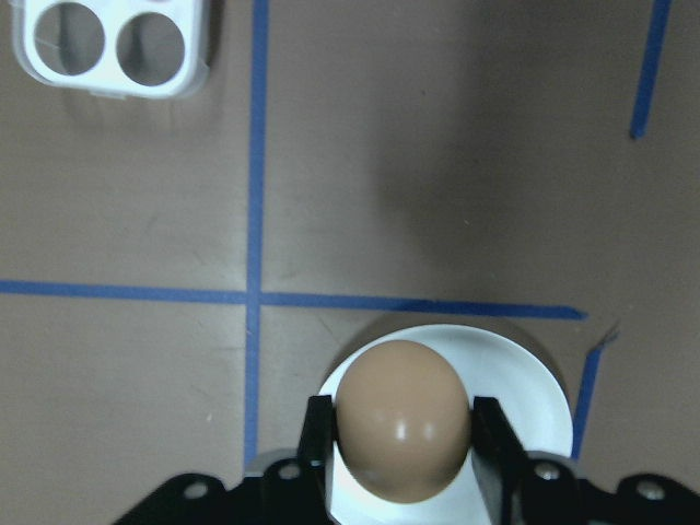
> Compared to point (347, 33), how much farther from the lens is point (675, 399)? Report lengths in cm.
4.9cm.
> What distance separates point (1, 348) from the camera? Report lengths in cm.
36.2cm.
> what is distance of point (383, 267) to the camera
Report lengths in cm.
34.1cm.
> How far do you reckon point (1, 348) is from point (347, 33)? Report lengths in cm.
32.4cm.
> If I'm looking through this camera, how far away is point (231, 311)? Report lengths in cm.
35.1cm.
